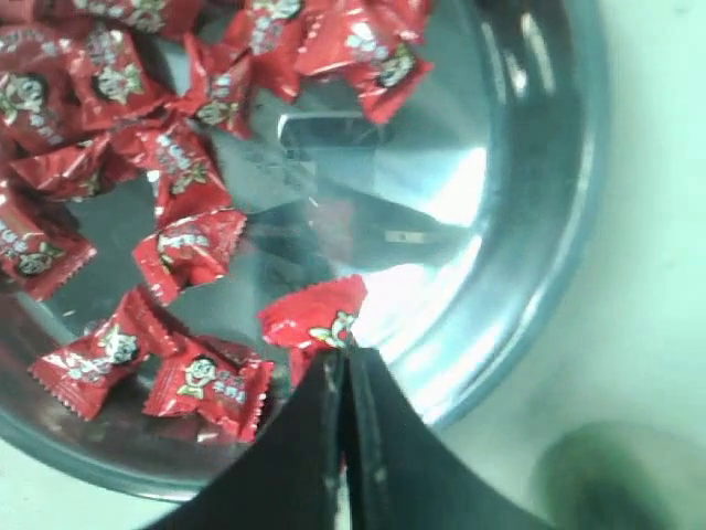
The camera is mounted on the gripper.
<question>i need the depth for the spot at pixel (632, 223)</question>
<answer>21.0 centimetres.</answer>
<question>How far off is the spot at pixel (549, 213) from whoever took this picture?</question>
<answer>17.8 centimetres.</answer>
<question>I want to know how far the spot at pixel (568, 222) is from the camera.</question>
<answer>17.1 centimetres.</answer>
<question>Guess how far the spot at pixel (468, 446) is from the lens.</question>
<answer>22.8 centimetres.</answer>
